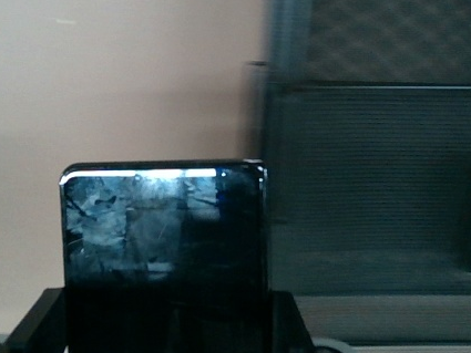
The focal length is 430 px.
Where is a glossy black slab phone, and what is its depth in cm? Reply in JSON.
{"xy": [166, 247], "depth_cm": 14.2}
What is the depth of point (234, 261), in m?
0.14
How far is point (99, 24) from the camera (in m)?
0.36
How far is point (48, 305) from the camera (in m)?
0.14
